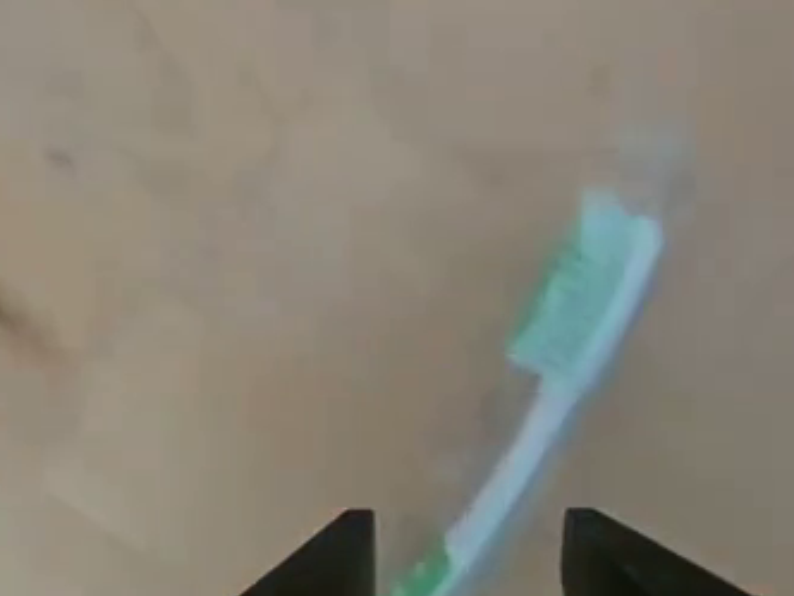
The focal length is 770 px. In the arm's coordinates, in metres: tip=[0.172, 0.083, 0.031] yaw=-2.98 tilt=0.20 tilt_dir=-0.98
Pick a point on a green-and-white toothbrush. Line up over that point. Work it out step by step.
Green-and-white toothbrush: pixel (553, 403)
Going straight down, the gripper lands at: (466, 458)
Gap right in the image ≈ 0.017 m
Gap up in the image ≈ 0.011 m
Image right, in the arm's axes = (cos(yaw), sin(yaw)) = (cos(-2.98), sin(-2.98)) = (-0.987, -0.161)
Image up, in the arm's axes = (-sin(yaw), cos(yaw)) = (0.161, -0.987)
Move = gap right × image right + gap up × image up = 0.017 × (-0.987, -0.161) + 0.011 × (0.161, -0.987) = (-0.015, -0.014) m
Goal = tip + move = (0.172, 0.083) + (-0.015, -0.014) = (0.157, 0.069) m
Length of the move = √((-0.015)² + (-0.014)²) = 0.021 m
Lined up already (within 0.02 m)? 0.021 ≥ 0.02, so no
